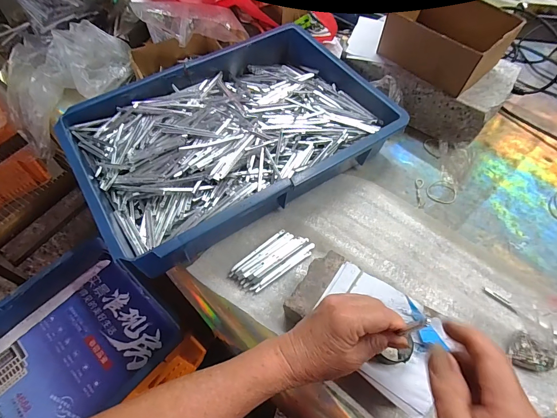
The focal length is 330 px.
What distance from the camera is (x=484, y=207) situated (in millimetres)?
488

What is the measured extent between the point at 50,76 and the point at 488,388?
2.232 ft

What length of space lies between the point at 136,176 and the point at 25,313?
15.89 inches

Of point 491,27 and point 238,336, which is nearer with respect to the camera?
point 238,336

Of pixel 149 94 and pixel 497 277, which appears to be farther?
pixel 149 94

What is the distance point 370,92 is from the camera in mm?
510

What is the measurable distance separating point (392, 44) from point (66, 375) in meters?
0.776

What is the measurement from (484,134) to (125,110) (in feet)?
1.881

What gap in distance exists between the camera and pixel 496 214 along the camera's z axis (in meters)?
0.482

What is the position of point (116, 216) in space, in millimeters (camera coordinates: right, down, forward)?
(-204, 9, 401)

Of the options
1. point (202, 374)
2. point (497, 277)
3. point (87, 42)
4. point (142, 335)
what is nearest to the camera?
point (202, 374)

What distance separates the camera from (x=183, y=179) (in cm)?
44.4

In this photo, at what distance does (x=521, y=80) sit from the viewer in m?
0.636

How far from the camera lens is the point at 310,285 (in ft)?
1.230

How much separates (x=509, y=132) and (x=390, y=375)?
0.459 m

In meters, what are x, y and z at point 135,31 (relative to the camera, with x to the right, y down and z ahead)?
(-0.276, -0.342, 0.617)

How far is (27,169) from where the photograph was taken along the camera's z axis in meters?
0.975

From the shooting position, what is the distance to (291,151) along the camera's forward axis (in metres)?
0.475

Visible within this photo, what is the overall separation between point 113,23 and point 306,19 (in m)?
0.389

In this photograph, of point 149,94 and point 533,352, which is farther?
point 149,94

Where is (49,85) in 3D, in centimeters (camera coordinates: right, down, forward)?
(-37.9, -20.4, 52.0)

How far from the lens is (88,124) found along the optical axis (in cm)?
46.3

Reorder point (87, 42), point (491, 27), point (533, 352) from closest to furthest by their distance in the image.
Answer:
point (533, 352) → point (491, 27) → point (87, 42)
